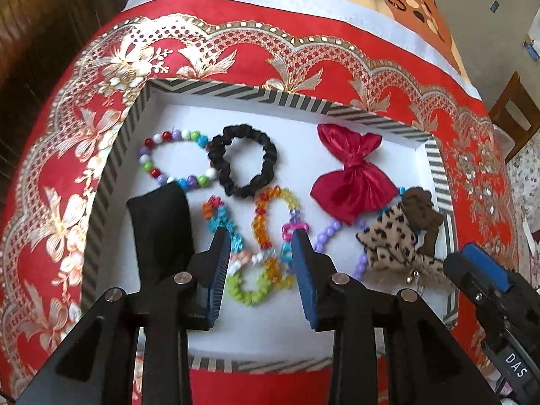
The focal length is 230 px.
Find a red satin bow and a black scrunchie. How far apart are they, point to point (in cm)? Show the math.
Red satin bow: pixel (358, 189), depth ≈ 19.3 cm
Black scrunchie: pixel (242, 131), depth ≈ 20.6 cm
Difference across the image ≈ 11.4 cm
Depth difference = 20.6 - 19.3 = 1.3 cm
Straight-line distance = √(difference across the image² + depth difference²) = √(11.4² + 1.3²) = 11.5 cm
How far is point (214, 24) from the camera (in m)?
0.250
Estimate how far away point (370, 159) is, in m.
0.236
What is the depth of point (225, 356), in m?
0.140
